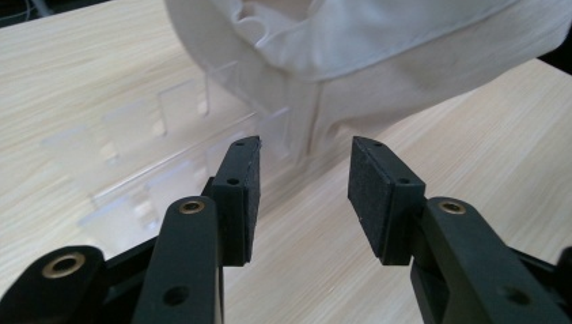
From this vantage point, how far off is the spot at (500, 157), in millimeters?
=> The camera is 286 millimeters from the spot at (500, 157).
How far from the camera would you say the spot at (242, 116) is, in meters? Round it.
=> Roughly 0.28 meters from the viewpoint.
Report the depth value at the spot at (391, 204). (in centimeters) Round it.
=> Roughly 8 centimeters.
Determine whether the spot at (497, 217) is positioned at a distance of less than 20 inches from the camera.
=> yes
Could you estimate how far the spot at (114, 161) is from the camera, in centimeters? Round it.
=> It's roughly 22 centimeters from the lens.
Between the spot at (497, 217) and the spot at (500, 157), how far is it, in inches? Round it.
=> I get 3 inches.
